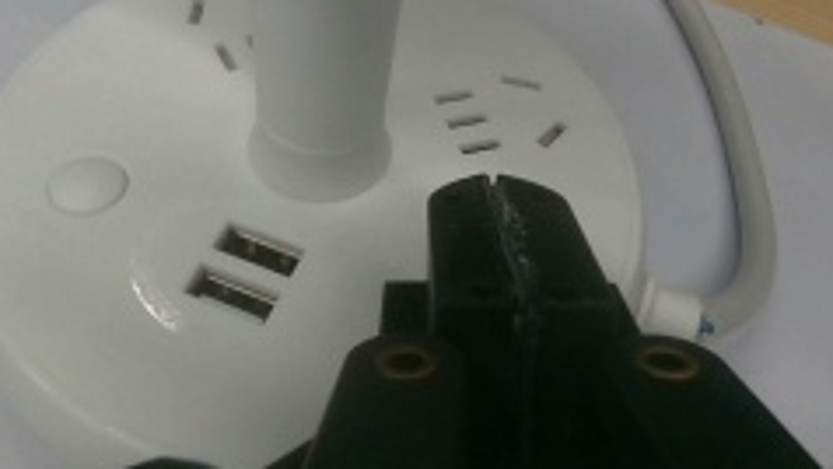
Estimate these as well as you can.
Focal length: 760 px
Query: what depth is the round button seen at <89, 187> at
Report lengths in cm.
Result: 12.3
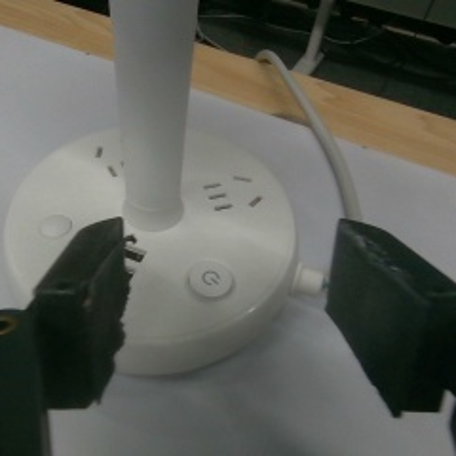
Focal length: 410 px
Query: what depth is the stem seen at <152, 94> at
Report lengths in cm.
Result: 11.8
